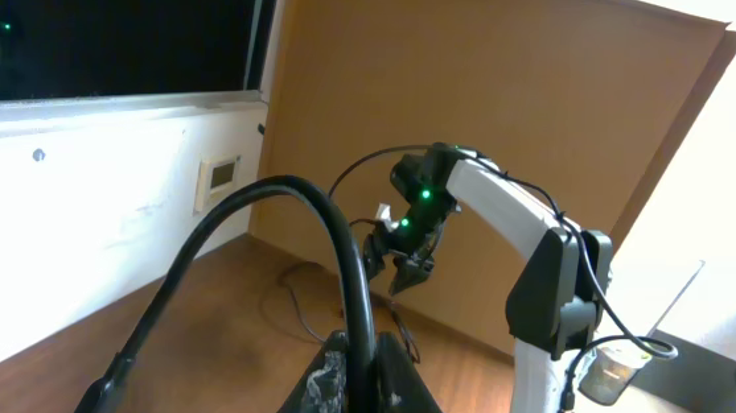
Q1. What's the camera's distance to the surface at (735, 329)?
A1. Depth: 2324 mm.

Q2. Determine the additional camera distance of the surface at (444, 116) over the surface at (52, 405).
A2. Around 310 mm deeper.

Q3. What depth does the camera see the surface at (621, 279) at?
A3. I'd say 2436 mm.

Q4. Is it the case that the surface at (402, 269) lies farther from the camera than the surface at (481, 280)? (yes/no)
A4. no

